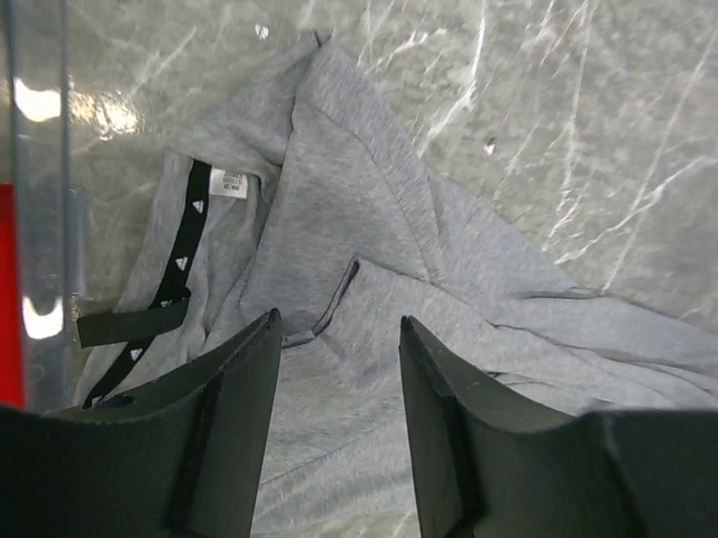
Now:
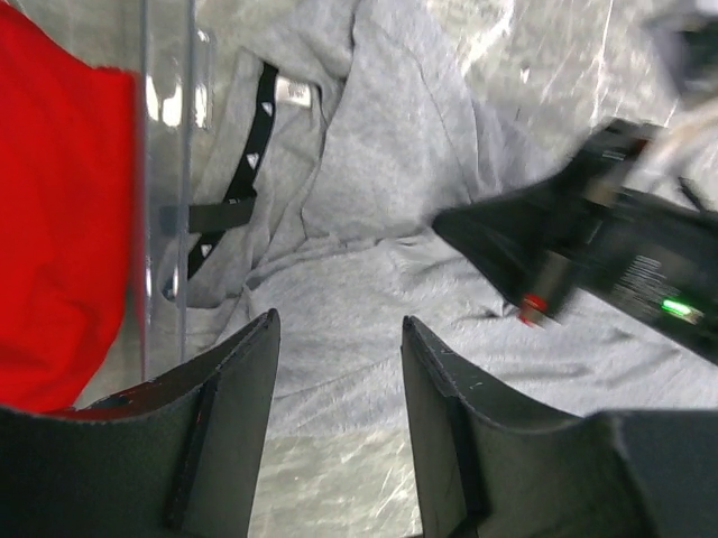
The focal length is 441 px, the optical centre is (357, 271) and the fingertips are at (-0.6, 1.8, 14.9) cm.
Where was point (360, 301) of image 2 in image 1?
[307, 393]
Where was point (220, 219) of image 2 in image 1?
[150, 324]
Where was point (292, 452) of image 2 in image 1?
out of view
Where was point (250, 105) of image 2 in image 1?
[179, 204]
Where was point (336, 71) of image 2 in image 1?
[274, 160]
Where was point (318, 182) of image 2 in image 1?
[254, 273]
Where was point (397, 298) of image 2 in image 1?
[345, 390]
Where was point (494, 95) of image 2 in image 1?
[456, 172]
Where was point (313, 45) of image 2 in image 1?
[246, 139]
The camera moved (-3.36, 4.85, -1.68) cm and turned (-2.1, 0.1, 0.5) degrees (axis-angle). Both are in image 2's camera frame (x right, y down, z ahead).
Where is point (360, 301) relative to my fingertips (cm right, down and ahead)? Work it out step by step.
Same point in image 1: (307, 393)
Lens distortion: small
Corrected for the turn = (307, 393) rotated by (2.1, -0.1, -0.5) degrees = (308, 376)
Shift in y = 376 - 301 = 75 px
Pixels from centre = 376 - 271 = 105 px
Depth = (focal length * move down - pixels from centre * move ahead) / shift = (441 * 4.85 - 105 * (-1.68)) / 75 = (2138.85 - (-176.4)) / 75 = 2315.25 / 75 = 30.9 cm
Right of the camera = (x - centre x) * depth / focal length = (360 - 357) * 30.9 / 441 = 0.2 cm
Down from the camera = (y - centre y) * depth / focal length = (301 - 271) * 30.9 / 441 = 2.1 cm
From the fingertips = (right, down, depth) - fingertips = (0.2, 2.1, 30.9) - (-0.6, 1.8, 14.9) = (0.8, 0.3, 16.0) cm
Between the fingers? no
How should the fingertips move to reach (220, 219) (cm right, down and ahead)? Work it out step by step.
Same point in image 1: (150, 324)
Lens distortion: small
Corrected for the turn = (150, 324) rotated by (2.1, -0.1, -0.5) degrees = (150, 310)
Shift in y = 310 - 219 = 91 px
Pixels from centre = 310 - 271 = 39 px
Depth = (focal length * move down - pixels from centre * move ahead) / shift = (441 * 4.85 - 39 * (-1.68)) / 91 = (2138.85 - (-65.52)) / 91 = 2204.37 / 91 = 24.2 cm
Right of the camera = (x - centre x) * depth / focal length = (220 - 357) * 24.2 / 441 = -7.5 cm
Down from the camera = (y - centre y) * depth / focal length = (219 - 271) * 24.2 / 441 = -2.9 cm
From the fingertips = (right, down, depth) - fingertips = (-7.5, -2.9, 24.2) - (-0.6, 1.8, 14.9) = (-6.9, -4.7, 9.3) cm
Between the fingers? no
